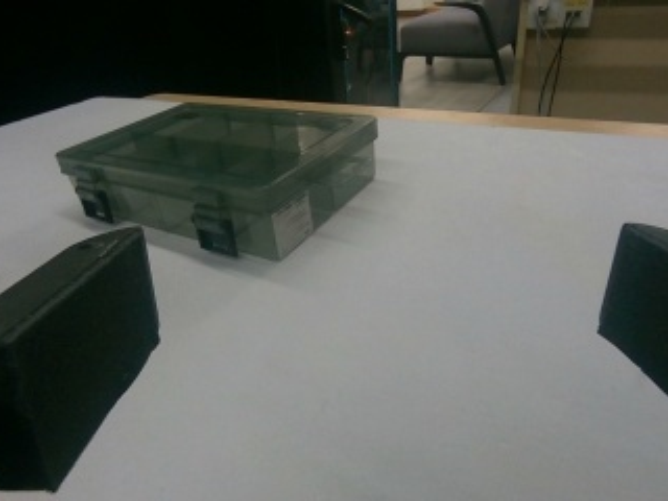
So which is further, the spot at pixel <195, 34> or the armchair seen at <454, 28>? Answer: The armchair seen at <454, 28> is the more distant one.
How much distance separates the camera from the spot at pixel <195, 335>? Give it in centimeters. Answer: Somewhere near 22.0 centimeters.
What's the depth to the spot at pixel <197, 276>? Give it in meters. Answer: Around 0.263 meters.
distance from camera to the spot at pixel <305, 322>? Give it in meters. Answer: That's 0.218 meters.
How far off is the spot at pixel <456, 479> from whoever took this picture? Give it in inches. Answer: 5.7 inches.
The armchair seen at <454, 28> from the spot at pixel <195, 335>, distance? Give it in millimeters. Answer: The distance is about 3434 millimeters.
